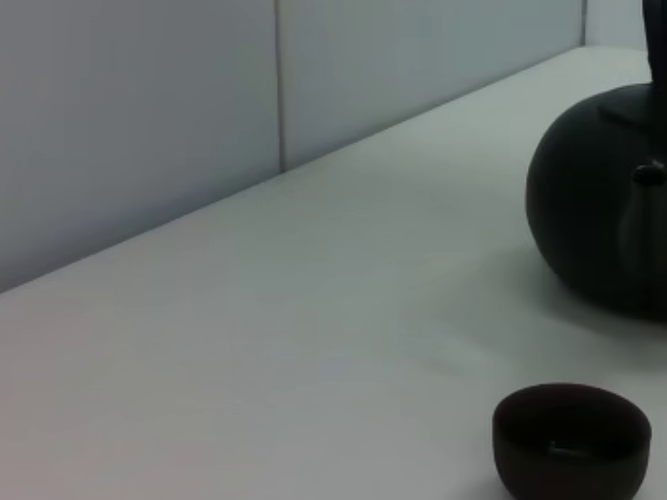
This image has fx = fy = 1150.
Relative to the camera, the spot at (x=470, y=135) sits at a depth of 76.2 centimetres.
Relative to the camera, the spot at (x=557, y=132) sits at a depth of 52.0 centimetres.
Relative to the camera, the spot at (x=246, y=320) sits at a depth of 52.0 centimetres.
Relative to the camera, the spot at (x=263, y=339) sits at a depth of 50.2 centimetres.
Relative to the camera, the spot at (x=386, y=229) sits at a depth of 61.2 centimetres.
